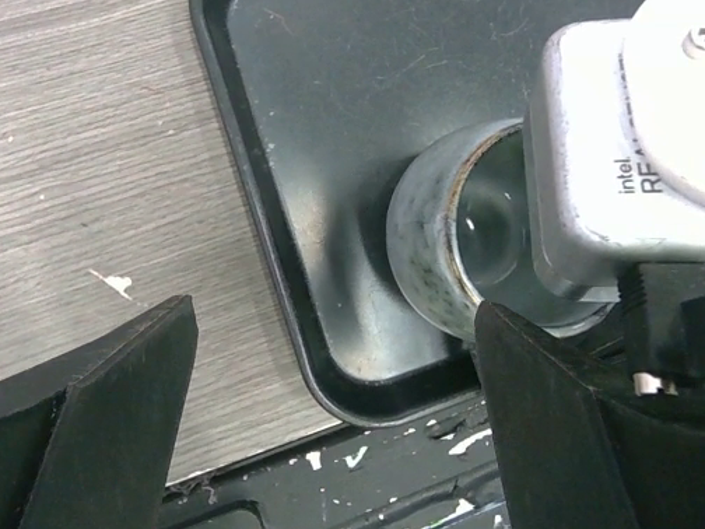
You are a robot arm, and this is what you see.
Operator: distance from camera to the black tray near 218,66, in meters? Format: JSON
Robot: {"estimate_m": 0.239}
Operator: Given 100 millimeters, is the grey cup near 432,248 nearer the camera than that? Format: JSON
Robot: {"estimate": false}
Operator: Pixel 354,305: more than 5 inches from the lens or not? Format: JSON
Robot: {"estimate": true}
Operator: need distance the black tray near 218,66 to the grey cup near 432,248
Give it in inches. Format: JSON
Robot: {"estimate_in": 5.0}
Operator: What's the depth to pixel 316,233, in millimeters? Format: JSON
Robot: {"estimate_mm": 270}
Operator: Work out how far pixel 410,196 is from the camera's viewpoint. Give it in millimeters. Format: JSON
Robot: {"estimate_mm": 220}
